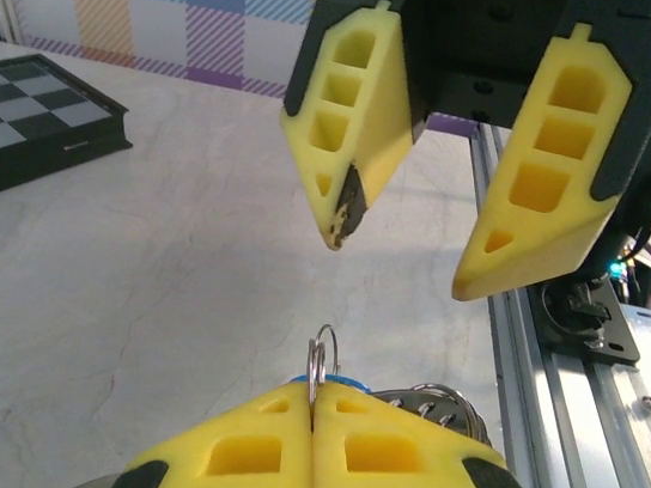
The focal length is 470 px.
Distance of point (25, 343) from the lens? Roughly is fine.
I'd estimate 29cm.
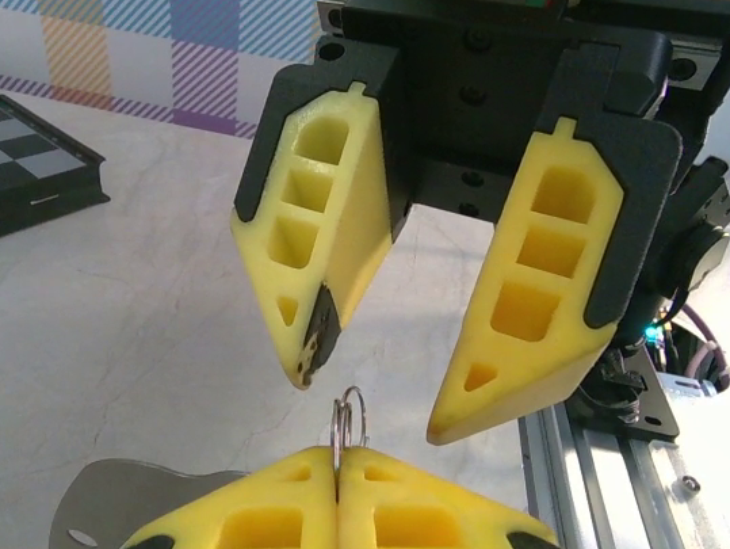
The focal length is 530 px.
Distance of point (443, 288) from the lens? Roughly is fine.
I'd estimate 45cm.
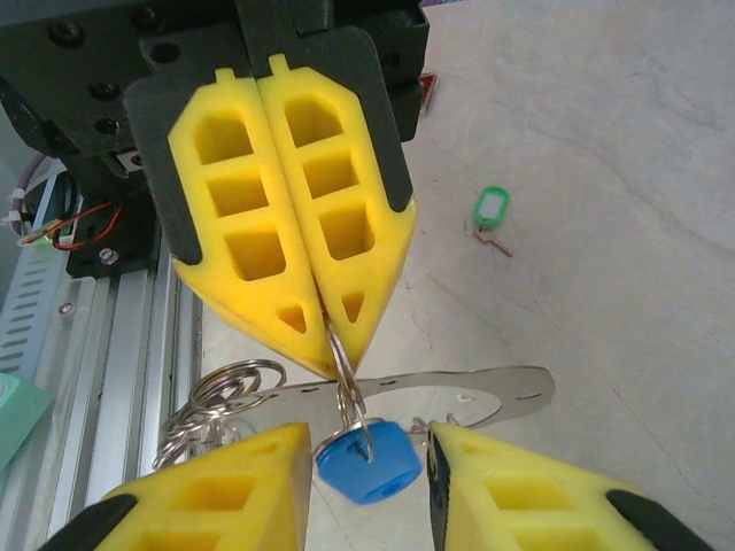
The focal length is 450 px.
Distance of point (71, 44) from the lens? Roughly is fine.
I'd estimate 10cm.
